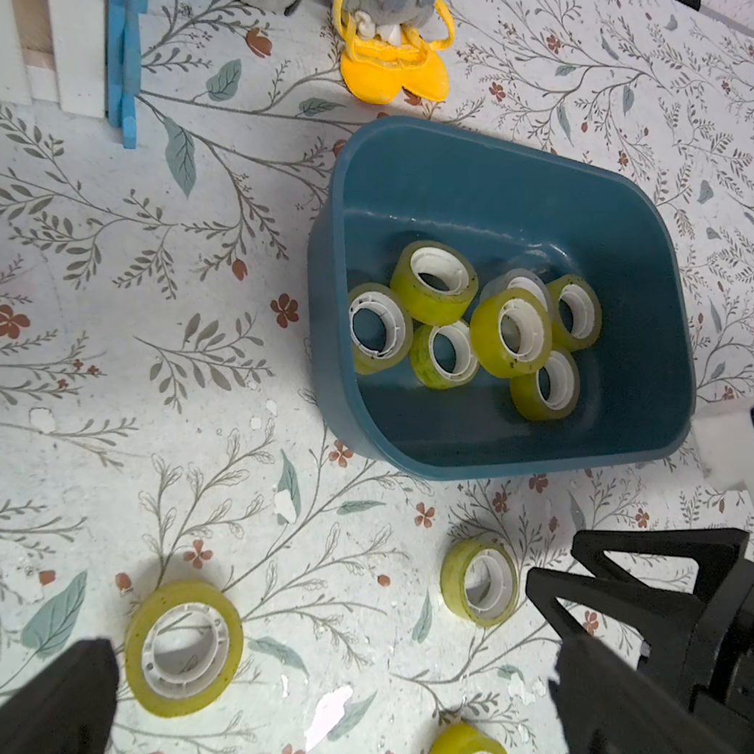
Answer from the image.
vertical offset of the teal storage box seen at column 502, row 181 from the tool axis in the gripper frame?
Up: 0.058 m.
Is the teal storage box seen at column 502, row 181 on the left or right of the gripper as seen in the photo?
Right.
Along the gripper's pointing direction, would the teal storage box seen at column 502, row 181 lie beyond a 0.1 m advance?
Yes.
